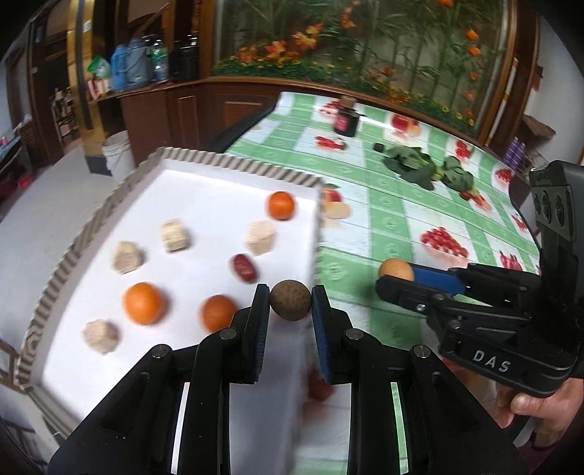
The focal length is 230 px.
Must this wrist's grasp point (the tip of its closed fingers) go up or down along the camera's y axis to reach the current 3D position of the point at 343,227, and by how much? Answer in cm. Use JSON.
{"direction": "up", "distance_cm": 4.8}

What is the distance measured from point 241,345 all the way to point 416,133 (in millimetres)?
642

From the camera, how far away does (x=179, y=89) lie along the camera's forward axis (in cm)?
98.2

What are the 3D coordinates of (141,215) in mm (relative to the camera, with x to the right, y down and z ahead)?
(-170, -27, 217)

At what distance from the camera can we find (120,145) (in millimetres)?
1221

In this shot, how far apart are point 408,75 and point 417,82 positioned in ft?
0.213

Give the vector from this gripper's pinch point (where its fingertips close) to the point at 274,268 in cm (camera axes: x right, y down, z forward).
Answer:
(-1.4, -0.8, 7.8)

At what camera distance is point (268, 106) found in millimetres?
537

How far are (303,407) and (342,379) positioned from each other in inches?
3.81

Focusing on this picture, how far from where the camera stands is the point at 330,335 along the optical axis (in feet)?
0.267

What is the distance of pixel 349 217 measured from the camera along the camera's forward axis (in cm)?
27.6

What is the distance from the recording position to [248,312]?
0.096 m

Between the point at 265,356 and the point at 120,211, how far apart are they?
217 millimetres

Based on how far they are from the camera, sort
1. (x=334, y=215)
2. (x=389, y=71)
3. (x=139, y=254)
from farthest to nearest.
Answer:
(x=389, y=71), (x=334, y=215), (x=139, y=254)

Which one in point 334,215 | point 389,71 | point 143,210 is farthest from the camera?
point 389,71

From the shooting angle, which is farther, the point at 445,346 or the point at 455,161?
the point at 455,161

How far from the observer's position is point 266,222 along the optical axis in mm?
219

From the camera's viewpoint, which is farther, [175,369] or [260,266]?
[260,266]

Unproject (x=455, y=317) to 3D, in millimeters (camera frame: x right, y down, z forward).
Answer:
(87, 41, 88)

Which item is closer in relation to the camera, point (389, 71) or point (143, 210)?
point (143, 210)

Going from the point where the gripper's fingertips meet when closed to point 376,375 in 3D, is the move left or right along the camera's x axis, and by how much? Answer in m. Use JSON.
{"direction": "right", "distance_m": 0.028}

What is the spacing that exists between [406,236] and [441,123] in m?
1.271

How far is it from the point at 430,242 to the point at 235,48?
55.53 inches

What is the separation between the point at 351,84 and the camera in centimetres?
102.3

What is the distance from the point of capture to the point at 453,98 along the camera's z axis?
0.926 m

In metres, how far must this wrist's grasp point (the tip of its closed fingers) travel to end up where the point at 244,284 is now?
0.072

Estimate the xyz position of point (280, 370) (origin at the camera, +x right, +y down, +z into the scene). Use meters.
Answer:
(-0.007, 0.098, 0.147)
